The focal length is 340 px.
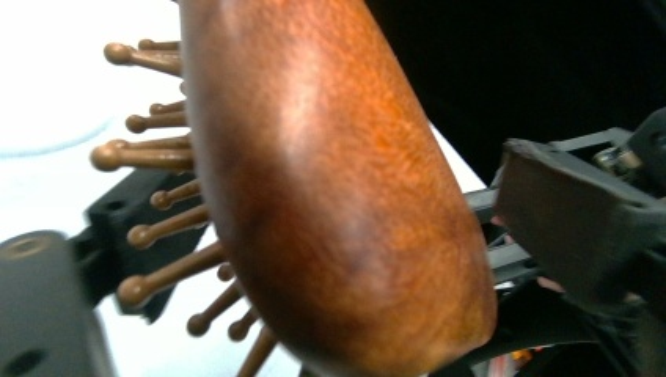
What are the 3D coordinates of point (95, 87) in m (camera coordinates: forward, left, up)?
(0.218, 0.153, 0.065)

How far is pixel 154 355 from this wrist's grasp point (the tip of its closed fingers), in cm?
14.5

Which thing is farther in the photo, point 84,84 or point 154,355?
point 84,84

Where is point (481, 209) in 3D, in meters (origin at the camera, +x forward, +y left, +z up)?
(0.159, -0.069, -0.010)

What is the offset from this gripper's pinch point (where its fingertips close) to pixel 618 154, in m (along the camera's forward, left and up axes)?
(0.066, -0.142, 0.013)

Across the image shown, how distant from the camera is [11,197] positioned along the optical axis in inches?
6.59

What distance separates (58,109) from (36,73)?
0.028 metres

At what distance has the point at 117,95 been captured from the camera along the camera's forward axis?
0.744 feet

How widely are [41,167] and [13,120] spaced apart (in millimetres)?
26

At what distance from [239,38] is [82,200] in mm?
186

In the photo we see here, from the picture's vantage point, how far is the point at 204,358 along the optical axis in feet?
0.603

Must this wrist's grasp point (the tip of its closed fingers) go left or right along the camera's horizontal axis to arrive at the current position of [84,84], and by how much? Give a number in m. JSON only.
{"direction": "left", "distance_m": 0.162}

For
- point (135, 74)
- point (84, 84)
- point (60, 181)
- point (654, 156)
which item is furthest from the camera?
point (135, 74)

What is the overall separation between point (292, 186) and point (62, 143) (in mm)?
207

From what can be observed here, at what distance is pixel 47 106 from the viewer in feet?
0.627

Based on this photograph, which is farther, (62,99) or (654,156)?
(62,99)

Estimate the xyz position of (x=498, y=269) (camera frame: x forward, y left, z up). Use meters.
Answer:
(0.144, -0.070, -0.034)

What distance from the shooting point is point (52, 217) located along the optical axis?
173 millimetres

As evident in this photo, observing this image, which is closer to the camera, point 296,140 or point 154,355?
point 296,140

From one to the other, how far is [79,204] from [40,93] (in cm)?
7.1

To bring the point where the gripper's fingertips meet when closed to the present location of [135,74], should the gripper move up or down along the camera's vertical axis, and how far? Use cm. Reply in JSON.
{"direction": "up", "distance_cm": 7.7}

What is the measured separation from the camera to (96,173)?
19.6 cm

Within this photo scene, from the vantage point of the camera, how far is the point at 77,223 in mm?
179

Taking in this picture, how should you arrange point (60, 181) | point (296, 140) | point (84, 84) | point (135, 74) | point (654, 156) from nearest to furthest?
point (296, 140)
point (654, 156)
point (60, 181)
point (84, 84)
point (135, 74)

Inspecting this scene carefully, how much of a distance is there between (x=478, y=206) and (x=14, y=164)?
0.233 m

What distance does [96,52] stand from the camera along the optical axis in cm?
23.2

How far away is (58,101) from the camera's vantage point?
0.197m
